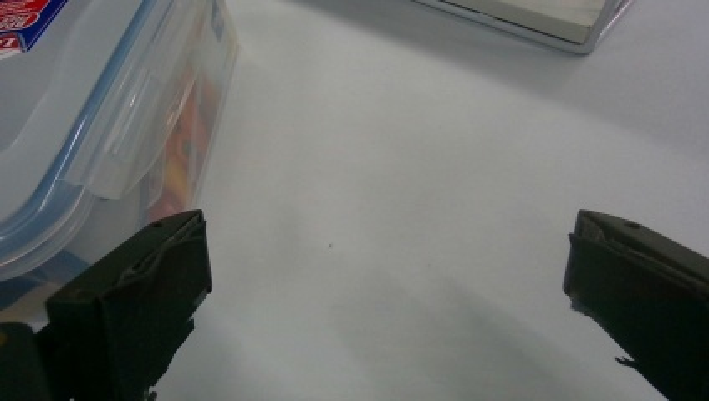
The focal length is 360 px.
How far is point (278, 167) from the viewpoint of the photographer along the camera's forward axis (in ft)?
0.572

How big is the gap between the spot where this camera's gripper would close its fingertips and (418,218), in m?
0.043

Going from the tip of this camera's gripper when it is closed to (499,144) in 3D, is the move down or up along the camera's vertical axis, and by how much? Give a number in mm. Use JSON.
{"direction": "up", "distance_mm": 35}

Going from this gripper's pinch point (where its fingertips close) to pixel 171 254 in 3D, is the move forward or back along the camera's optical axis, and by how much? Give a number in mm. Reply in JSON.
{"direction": "back", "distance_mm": 41}

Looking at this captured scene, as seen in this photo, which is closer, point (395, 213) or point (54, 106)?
point (54, 106)

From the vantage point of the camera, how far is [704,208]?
0.460 ft

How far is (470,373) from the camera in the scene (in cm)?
11.9

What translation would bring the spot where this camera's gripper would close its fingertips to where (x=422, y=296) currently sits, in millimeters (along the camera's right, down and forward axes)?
(16, 27, 21)

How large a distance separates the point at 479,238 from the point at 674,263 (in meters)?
0.080

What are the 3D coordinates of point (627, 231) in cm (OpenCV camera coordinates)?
(5.7, 0.6, 7.4)

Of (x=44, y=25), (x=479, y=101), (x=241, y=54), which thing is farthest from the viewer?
(x=241, y=54)

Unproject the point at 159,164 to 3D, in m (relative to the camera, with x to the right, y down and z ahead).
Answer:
(-0.074, -0.014, 0.138)

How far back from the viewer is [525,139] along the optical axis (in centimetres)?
16.7

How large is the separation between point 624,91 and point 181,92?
0.674 feet

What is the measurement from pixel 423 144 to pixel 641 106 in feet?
0.342

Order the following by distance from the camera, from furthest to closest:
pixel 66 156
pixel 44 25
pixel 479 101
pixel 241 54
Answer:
pixel 241 54, pixel 479 101, pixel 44 25, pixel 66 156

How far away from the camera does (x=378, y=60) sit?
0.210 m

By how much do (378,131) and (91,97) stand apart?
116mm

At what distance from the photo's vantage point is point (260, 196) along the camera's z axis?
166 millimetres

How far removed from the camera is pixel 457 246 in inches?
5.61

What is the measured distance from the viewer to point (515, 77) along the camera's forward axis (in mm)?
189

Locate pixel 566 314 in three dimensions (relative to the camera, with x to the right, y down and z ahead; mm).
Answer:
(74, 39, 125)

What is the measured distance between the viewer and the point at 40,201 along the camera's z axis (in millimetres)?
90

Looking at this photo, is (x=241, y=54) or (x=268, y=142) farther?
(x=241, y=54)

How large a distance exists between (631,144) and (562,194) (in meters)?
0.044

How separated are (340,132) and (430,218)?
0.212 ft
